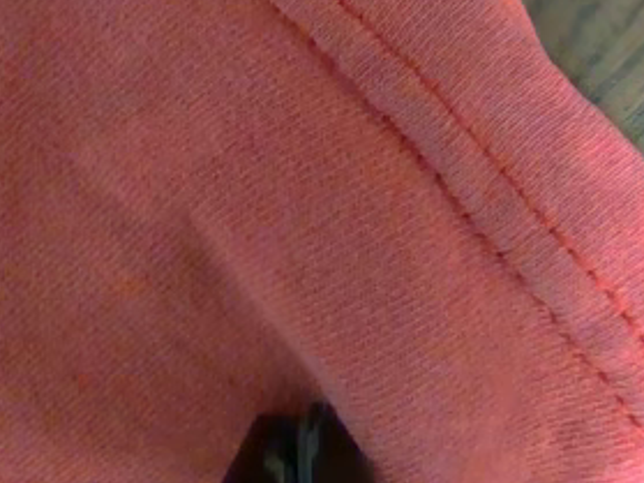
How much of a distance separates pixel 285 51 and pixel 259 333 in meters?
0.03

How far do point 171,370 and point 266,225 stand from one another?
2.3 centimetres

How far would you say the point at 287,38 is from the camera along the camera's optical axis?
0.278 ft

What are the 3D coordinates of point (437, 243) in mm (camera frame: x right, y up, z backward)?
(14, 0, -90)

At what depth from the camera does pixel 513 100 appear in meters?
0.09

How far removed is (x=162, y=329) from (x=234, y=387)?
1.2 cm

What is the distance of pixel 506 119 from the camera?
8.5cm

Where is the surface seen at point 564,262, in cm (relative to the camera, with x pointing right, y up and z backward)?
(2.8, -0.2, -8.9)

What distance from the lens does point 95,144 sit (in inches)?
3.48

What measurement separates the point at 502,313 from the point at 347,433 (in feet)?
0.08

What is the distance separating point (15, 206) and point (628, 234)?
0.07 metres

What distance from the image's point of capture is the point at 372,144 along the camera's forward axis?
8.7cm

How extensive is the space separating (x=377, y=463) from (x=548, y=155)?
1.69 inches

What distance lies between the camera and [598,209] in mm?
88

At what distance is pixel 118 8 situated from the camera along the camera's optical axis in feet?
0.28

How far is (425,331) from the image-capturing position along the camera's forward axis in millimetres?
91

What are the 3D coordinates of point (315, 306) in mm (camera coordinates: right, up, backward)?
(-1, -8, -91)

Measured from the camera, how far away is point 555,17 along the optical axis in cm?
8.5
